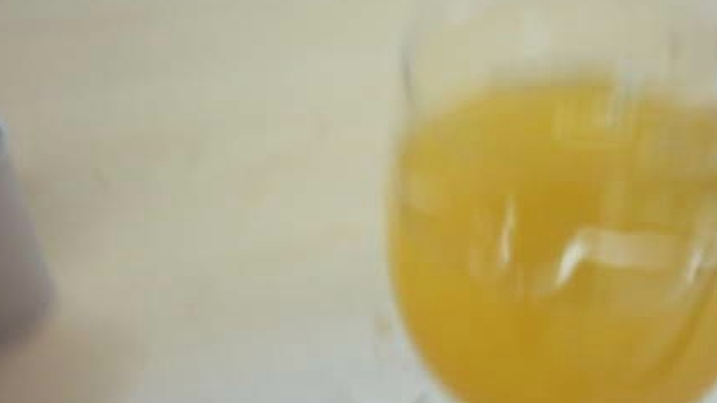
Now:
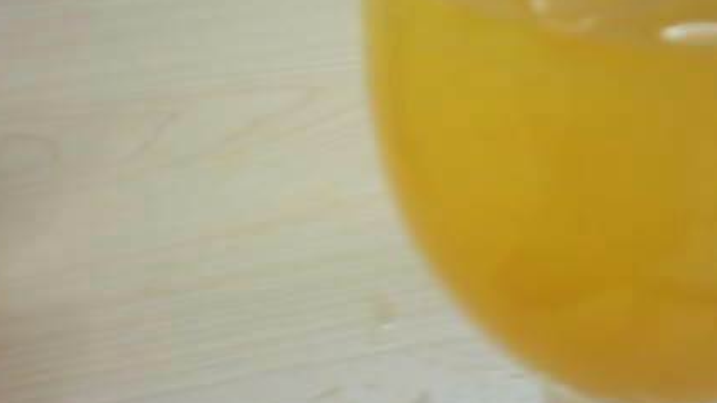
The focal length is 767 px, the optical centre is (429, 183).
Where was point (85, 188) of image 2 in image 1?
[125, 209]
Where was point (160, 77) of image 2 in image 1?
[183, 101]
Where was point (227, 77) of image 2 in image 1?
[243, 102]
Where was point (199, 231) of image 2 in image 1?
[225, 251]
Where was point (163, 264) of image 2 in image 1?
[197, 281]
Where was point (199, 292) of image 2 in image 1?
[228, 306]
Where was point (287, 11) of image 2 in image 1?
[294, 34]
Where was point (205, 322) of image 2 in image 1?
[235, 333]
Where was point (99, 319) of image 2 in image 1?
[147, 329]
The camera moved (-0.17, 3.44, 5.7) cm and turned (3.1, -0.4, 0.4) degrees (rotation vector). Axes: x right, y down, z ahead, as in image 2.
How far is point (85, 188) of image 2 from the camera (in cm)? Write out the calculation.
In image 1: (125, 209)
Lens distortion: small
With the camera's turn undone = (125, 209) rotated by (-3.1, 0.4, -0.4) degrees = (130, 253)
Parallax in y = 253 - 188 = 65 px
Pixels from centre = 253 - 183 = 70 px
Depth = (focal length × move down - pixels from centre × move ahead) / parallax = (767 × 3.44 - 70 × 5.7) / 65 = (2638.48 - 399) / 65 = 2239.48 / 65 = 34.5 cm
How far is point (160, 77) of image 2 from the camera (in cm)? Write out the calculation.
In image 1: (183, 101)
Lens distortion: small
With the camera's turn undone = (183, 101) rotated by (-3.1, 0.4, -0.4) degrees = (190, 145)
Parallax in y = 145 - 77 = 68 px
Pixels from centre = 145 - 183 = -38 px
Depth = (focal length × move down - pixels from centre × move ahead) / parallax = (767 × 3.44 - (-38) × 5.7) / 68 = (2638.48 - (-216.6)) / 68 = 2855.08 / 68 = 42.0 cm
